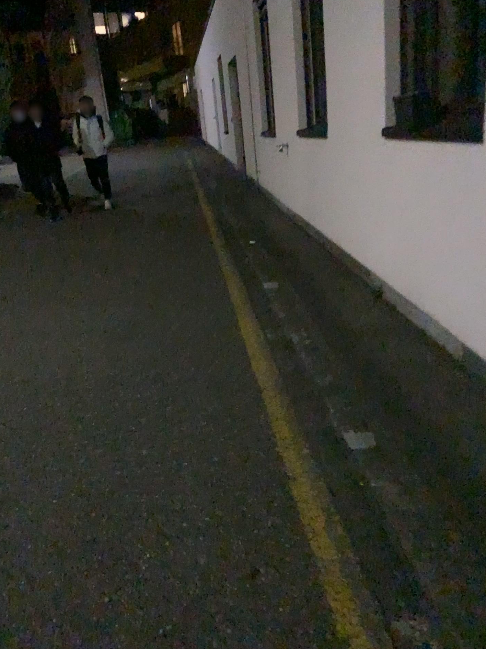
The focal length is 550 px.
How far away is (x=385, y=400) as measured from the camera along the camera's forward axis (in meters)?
2.51

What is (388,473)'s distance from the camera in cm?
206

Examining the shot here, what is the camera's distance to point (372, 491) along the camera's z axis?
2005mm

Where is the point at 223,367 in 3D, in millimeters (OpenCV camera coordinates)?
(-112, 243, 3107)

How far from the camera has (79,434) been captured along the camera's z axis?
100.0 inches

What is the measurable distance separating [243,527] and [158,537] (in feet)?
0.97

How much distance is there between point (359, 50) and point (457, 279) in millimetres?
1936

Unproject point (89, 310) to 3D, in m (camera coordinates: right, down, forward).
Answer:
(-1.16, -0.11, 4.14)

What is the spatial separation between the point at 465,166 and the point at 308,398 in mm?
1303

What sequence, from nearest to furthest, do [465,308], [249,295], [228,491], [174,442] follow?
[228,491] → [174,442] → [465,308] → [249,295]

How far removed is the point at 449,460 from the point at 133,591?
1213mm

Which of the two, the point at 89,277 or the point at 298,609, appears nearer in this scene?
the point at 298,609

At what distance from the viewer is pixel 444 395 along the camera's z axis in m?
2.47

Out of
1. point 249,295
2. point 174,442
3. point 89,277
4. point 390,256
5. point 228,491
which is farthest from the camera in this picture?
point 89,277

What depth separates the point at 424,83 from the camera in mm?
3175

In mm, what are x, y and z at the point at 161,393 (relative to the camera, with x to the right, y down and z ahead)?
(-426, 358, 2863)

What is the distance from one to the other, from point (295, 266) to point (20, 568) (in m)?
3.35

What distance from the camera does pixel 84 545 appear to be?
1883 mm

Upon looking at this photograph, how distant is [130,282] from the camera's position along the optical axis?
185 inches

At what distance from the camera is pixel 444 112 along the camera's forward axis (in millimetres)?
2850

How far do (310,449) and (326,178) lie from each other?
3.22 metres

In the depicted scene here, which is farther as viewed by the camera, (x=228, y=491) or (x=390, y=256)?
(x=390, y=256)

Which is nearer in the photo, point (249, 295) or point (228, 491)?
point (228, 491)
